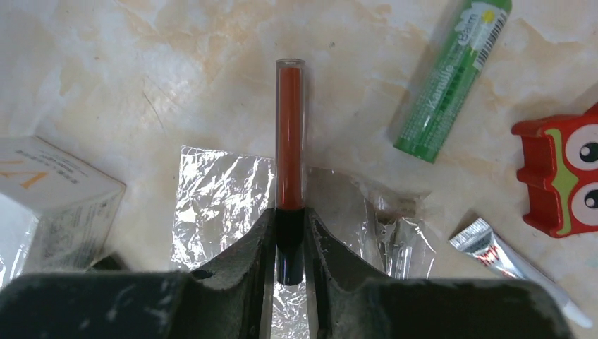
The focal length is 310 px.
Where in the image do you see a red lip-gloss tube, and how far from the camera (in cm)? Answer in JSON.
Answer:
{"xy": [290, 134], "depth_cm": 12.7}

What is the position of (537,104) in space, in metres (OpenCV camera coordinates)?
(0.104, -0.029, 0.132)

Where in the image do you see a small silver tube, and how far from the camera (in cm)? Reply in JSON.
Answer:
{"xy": [504, 258], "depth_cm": 13.7}

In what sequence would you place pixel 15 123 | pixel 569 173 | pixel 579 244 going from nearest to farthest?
1. pixel 569 173
2. pixel 579 244
3. pixel 15 123

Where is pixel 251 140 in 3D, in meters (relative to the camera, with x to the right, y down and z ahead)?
(-0.023, -0.015, 0.148)

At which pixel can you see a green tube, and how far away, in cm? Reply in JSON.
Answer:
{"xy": [451, 78], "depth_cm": 11.8}

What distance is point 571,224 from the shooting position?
0.399 ft

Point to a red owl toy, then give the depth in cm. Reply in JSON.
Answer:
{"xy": [560, 169], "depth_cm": 11.9}

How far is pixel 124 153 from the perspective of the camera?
0.514ft

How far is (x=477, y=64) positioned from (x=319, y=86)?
6.4 cm

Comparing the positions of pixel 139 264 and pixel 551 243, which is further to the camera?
pixel 139 264

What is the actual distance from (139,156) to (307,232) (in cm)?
9.9

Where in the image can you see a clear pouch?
(218,187)

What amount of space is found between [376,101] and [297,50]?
0.043 metres

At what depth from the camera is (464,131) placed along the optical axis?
0.137 metres

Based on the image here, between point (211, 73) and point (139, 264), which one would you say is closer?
point (211, 73)

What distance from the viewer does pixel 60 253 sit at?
0.135 m

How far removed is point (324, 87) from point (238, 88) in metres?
0.041

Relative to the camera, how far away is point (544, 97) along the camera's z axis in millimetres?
131

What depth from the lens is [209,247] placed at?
16.1 centimetres

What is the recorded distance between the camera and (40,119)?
15.8 cm

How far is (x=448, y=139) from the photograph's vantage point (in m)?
0.139
